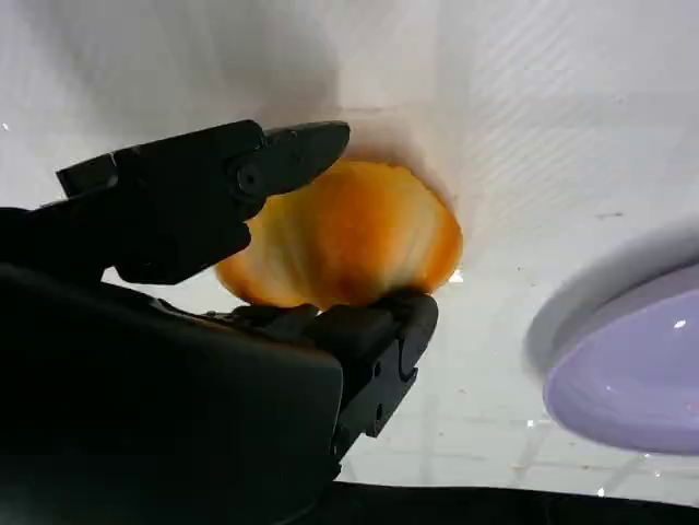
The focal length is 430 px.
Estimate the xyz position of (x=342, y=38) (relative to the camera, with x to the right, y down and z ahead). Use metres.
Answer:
(-0.002, -0.072, 0.134)

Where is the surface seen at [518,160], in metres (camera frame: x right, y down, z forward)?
(0.062, -0.039, 0.158)

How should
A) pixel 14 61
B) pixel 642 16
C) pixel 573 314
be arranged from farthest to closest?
pixel 573 314, pixel 14 61, pixel 642 16

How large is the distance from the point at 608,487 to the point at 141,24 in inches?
18.22

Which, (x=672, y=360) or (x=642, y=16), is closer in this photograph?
(x=642, y=16)

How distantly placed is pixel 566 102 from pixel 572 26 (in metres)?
0.024

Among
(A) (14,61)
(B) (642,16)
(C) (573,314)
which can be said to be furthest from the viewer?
(C) (573,314)

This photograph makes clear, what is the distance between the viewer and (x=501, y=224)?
18.1 centimetres

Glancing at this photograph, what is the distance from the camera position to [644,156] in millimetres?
150

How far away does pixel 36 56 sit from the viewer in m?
0.152

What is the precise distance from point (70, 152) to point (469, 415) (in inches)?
11.43

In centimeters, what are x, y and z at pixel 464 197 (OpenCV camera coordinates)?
(4.6, -2.8, 17.3)

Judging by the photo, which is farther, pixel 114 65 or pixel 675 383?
pixel 675 383

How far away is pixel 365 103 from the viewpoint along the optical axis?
0.488ft

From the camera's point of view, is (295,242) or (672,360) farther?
(672,360)

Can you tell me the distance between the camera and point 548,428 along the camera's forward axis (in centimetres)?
30.8

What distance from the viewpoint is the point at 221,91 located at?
0.499ft

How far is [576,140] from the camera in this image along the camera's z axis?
0.488 ft

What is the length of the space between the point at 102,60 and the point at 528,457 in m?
0.380

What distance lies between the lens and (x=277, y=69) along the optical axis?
144 mm

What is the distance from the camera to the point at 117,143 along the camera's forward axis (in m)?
0.174

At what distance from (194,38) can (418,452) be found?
0.348 m

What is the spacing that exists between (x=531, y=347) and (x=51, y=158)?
0.258 meters
